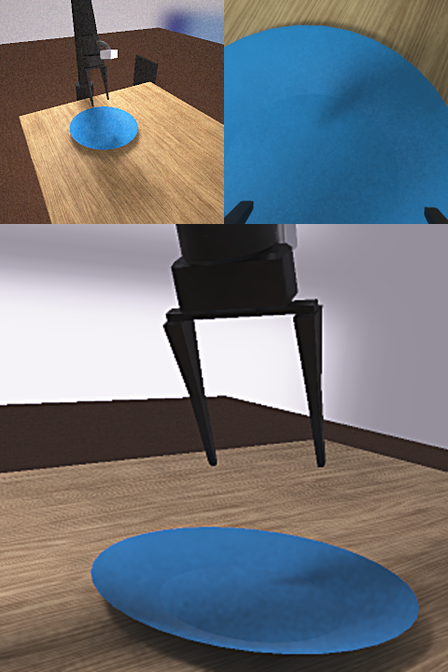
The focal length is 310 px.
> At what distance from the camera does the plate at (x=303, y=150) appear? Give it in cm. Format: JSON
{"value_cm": 24.3}
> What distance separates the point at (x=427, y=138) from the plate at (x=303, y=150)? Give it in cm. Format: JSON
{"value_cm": 9.9}
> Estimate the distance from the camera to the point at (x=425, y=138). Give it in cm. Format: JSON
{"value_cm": 25.0}
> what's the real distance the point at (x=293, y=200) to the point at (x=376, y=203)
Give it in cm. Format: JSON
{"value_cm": 6.4}
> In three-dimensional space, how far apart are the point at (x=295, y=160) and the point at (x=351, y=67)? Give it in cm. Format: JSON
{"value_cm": 8.6}
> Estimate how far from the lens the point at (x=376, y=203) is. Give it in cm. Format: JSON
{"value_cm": 24.3}
